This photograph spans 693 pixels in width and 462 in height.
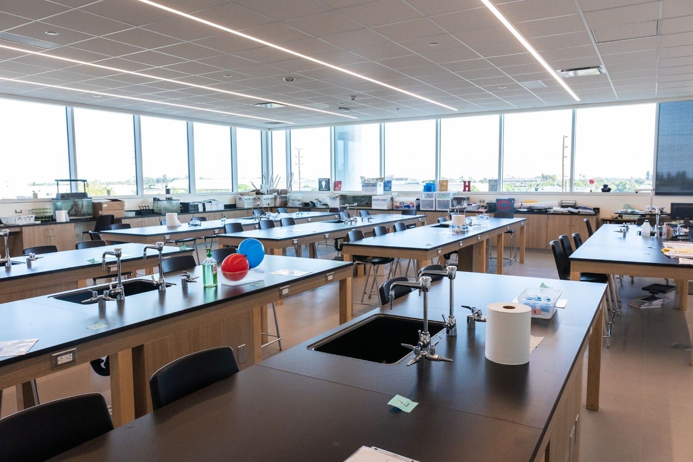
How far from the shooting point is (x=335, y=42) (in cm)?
526

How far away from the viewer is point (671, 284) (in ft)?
20.6

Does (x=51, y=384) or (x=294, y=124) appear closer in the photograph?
(x=51, y=384)

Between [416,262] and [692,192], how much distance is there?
21.3ft

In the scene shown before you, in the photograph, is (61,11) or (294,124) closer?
(61,11)

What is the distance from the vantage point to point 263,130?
13.4m

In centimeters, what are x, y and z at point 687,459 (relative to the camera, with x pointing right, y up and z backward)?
(172, -115, -243)

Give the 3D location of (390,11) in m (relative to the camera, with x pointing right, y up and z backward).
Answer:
(0.40, 1.99, -4.38)

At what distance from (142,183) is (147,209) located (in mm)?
667

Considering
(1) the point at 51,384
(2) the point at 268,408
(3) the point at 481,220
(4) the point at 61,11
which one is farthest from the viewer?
(3) the point at 481,220

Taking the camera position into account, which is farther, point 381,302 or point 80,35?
point 80,35

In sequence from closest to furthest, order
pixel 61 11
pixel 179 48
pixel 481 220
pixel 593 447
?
pixel 593 447 → pixel 61 11 → pixel 179 48 → pixel 481 220

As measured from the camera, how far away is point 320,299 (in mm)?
5746

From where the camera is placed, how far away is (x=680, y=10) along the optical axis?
433 cm

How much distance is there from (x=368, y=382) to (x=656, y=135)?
9787mm

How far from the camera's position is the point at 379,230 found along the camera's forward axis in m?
6.18

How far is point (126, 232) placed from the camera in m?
6.40

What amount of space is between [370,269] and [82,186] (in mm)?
6002

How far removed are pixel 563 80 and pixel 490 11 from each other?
3521 millimetres

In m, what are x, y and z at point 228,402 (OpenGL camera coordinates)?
(-0.35, -0.51, -1.44)

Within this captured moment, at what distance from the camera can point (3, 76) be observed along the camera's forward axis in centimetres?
684

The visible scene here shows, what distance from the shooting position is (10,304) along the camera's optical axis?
8.45 ft

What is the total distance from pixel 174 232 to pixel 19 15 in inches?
116
